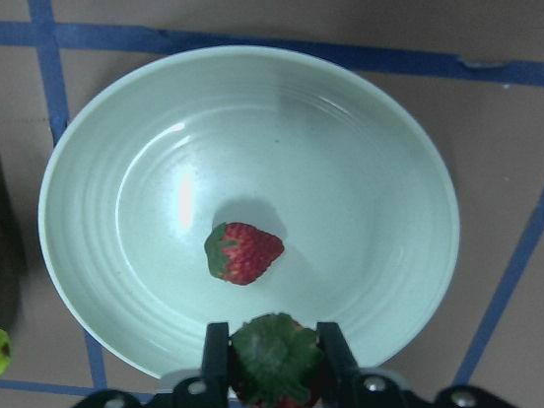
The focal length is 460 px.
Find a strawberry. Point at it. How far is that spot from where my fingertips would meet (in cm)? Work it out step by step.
Where the fingertips would meet: at (274, 346), depth: about 15.9 cm
Strawberry: at (240, 250), depth: about 21.6 cm
Forward = object depth - fingertip depth = 21.6 - 15.9 = 5.7 cm
Right of the fingertips: about -1.2 cm
Down from the fingertips: about -3.1 cm
Distance = sqrt(forward^2 + right^2 + down^2) = sqrt(5.7^2 + (-1.2)^2 + (-3.1)^2) = 6.6 cm
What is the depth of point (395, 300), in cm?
24.4
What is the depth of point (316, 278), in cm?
25.1
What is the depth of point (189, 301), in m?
0.26
